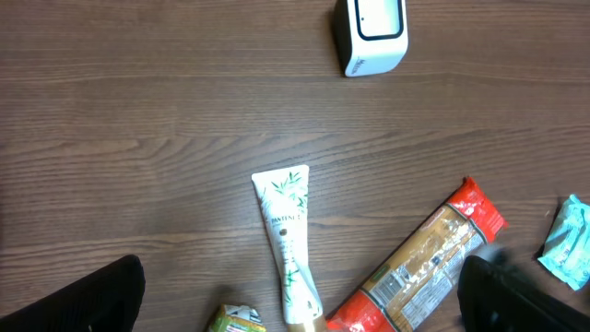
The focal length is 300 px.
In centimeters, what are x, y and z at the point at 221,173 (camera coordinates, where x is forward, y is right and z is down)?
(39.8, -10.0, 1.0)

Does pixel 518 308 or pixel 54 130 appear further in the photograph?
pixel 54 130

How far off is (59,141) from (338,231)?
374 millimetres

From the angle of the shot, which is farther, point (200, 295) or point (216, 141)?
point (216, 141)

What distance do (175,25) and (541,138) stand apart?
0.627 metres

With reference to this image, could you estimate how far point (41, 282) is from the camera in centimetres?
33.5

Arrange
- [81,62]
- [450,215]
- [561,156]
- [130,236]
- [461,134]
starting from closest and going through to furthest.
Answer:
[130,236] < [81,62] < [450,215] < [461,134] < [561,156]

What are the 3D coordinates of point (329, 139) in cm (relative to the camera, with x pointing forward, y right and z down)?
(43.7, 4.7, -3.9)

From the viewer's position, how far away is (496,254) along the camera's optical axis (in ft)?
1.498

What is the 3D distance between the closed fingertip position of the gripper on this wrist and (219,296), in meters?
0.316

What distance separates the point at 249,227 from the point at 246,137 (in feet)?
0.397

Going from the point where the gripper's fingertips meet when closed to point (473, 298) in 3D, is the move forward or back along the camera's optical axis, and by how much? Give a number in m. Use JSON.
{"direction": "back", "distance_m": 0.017}

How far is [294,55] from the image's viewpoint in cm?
45.2

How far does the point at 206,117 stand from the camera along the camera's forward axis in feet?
1.336

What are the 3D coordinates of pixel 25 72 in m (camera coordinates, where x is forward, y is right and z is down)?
(0.373, -0.342, -0.119)

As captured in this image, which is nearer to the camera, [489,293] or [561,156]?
[489,293]

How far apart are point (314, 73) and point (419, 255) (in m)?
0.307

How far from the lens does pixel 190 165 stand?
1.285 ft

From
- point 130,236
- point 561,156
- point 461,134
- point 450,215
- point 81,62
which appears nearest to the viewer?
point 130,236

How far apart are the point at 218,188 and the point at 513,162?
47.8cm

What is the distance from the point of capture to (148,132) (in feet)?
1.276

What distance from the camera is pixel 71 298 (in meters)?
0.068

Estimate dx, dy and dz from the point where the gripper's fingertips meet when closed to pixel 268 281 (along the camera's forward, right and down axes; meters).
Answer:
(0.288, -0.035, 0.114)

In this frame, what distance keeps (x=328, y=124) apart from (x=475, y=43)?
32.4 cm

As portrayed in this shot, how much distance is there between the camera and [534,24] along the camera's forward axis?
0.566 meters

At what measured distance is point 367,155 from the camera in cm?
44.5

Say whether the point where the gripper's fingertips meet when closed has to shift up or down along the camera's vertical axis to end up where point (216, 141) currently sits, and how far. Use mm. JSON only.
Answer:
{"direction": "up", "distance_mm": 67}
